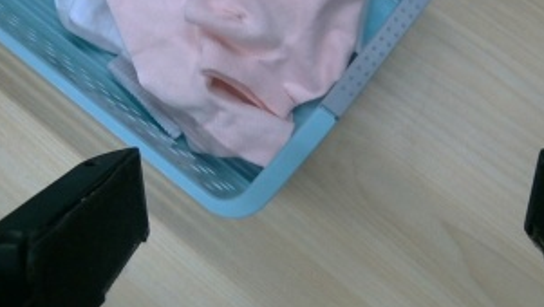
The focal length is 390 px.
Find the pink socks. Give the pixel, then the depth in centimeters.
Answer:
[235, 37], 21.8 centimeters

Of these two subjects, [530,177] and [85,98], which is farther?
[530,177]

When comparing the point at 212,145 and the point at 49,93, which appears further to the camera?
the point at 49,93

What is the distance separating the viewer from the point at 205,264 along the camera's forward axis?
0.251 m

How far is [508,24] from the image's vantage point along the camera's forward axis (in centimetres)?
25.5

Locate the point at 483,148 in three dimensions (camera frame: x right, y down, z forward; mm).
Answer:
(138, -3, 246)

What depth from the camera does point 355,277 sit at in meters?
0.243

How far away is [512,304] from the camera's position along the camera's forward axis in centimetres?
23.3

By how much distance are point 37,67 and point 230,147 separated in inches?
3.99

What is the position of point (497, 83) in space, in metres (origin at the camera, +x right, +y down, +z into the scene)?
(0.152, -0.047, 0.251)

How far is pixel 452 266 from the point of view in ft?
0.783

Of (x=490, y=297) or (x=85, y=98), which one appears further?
(x=490, y=297)

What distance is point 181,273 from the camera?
0.252m

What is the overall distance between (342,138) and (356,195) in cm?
3.8

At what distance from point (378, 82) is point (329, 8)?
66 mm

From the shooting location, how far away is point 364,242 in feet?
0.803

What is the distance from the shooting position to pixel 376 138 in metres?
0.253

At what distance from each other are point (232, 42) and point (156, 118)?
71mm
